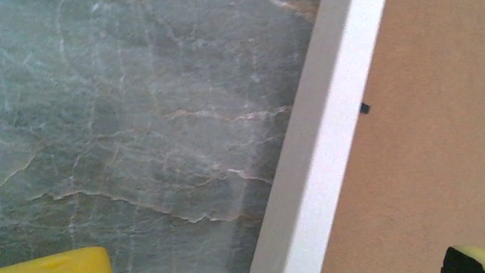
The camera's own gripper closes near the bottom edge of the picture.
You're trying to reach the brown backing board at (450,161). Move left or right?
Right

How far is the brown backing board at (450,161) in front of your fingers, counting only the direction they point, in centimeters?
10.1 cm

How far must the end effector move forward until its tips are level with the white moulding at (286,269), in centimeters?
2.5 cm

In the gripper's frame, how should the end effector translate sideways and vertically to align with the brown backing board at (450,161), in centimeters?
10.0 cm to the right, then 2.4 cm down

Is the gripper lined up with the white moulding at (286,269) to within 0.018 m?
No

